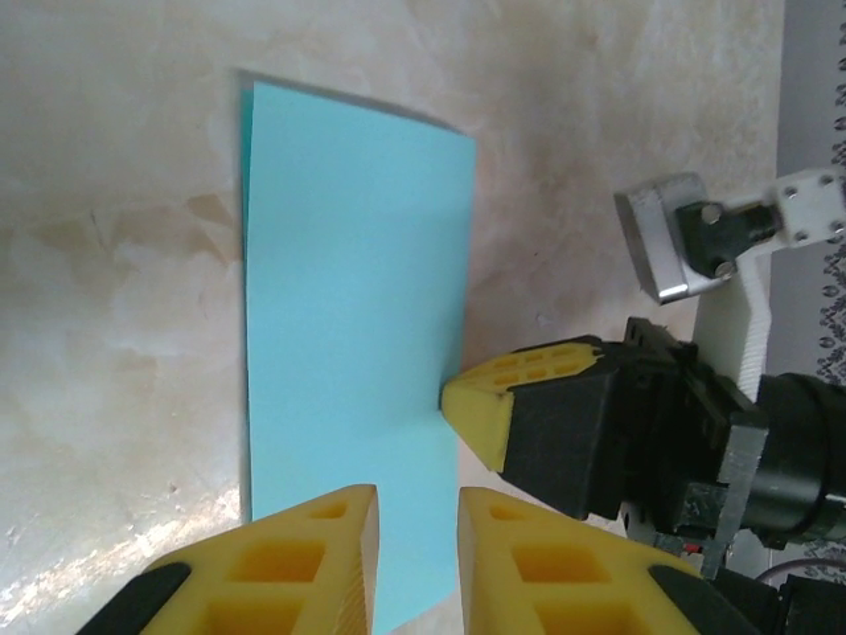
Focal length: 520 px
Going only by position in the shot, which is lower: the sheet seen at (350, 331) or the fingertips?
the fingertips
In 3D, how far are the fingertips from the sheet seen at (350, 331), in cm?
10.0 cm
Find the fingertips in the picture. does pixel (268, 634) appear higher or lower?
lower
